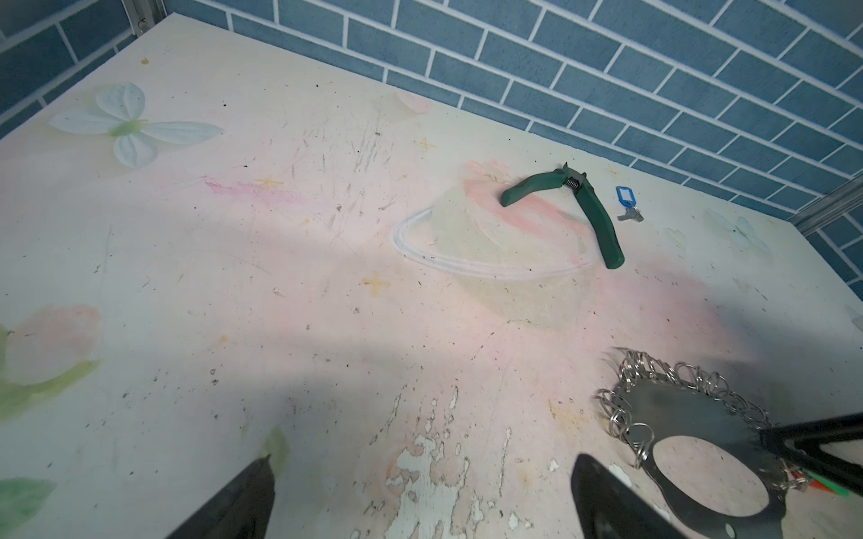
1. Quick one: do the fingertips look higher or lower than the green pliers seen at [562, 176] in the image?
Lower.
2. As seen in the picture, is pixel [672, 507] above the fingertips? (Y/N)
N.
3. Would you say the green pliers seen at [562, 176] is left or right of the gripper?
Right.
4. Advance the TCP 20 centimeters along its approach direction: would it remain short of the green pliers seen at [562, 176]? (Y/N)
Y.
